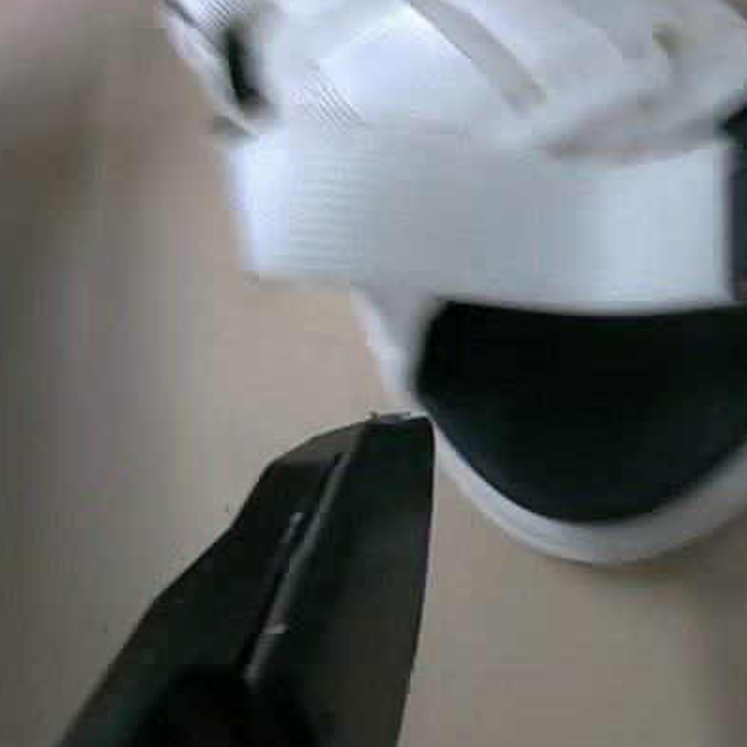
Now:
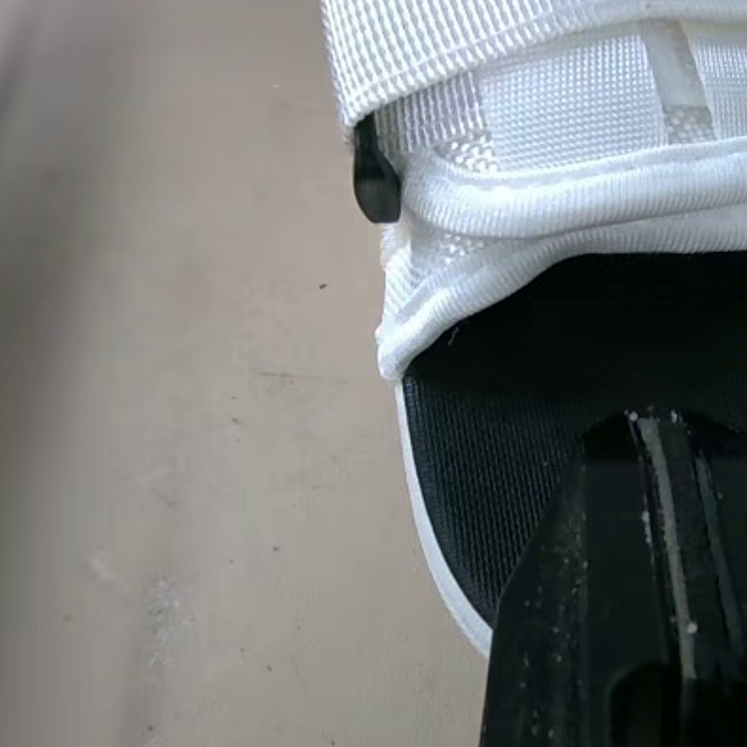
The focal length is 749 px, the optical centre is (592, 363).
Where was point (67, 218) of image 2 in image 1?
[142, 249]
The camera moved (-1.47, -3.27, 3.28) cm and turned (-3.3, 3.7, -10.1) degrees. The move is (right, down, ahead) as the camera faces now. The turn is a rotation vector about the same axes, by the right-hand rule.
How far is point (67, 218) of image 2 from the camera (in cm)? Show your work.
Match in image 1: (142, 249)
Lens distortion: small
Without the rotation = (142, 249) rotated by (3.3, -3.7, 10.1) degrees = (100, 113)
Parallax in y = 113 - 218 = -105 px
Pixels from centre = 113 - 363 = -250 px
Depth = (focal length · move down - pixels from centre · move ahead) / parallax = (749 · (-3.27) - (-250) · 3.28) / (-105) = (-2449.23 - (-820)) / (-105) = -1629.23 / (-105) = 15.5 cm
